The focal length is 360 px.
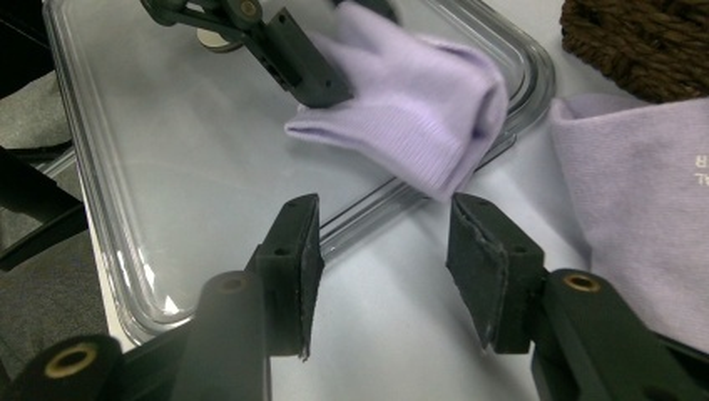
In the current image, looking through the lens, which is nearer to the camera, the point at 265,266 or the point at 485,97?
the point at 265,266

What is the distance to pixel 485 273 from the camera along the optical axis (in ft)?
0.242

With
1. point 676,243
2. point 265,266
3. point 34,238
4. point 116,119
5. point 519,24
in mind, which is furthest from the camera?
point 34,238

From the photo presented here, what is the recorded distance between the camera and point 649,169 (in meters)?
0.094

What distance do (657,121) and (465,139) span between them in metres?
0.051

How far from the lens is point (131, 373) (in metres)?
0.053

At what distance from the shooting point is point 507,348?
0.071 meters

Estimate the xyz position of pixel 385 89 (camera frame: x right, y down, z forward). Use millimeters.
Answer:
(12, -41, 135)

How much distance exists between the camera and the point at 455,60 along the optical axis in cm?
12.4

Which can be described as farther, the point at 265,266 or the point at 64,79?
the point at 64,79

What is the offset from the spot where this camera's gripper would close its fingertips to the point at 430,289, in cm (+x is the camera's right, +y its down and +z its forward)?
(1.8, 2.4, 1.2)

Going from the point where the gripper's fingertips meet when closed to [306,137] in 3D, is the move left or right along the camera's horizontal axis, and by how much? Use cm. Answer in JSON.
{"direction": "left", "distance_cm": 2.7}

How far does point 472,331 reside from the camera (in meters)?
0.117

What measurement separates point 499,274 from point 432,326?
5.8cm

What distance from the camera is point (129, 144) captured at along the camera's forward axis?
190mm

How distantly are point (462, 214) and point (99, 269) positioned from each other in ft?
0.529

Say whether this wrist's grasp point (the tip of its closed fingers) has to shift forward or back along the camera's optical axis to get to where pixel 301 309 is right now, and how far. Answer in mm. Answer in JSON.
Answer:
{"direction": "back", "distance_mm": 44}

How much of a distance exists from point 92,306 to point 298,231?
276 mm

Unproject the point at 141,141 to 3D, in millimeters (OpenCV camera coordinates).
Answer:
(-111, -31, 188)

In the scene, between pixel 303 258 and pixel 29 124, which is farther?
pixel 29 124

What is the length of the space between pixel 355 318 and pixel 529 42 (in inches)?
5.25

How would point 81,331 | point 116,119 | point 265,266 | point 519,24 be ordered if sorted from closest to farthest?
point 265,266 < point 519,24 < point 116,119 < point 81,331

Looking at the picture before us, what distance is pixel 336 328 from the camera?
0.128 m

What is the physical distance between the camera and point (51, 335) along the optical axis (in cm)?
26.6

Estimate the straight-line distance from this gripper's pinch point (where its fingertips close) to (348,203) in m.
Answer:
0.035

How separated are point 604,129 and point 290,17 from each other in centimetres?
10.3

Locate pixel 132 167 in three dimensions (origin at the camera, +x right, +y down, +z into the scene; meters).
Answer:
(-0.112, -0.016, 0.183)
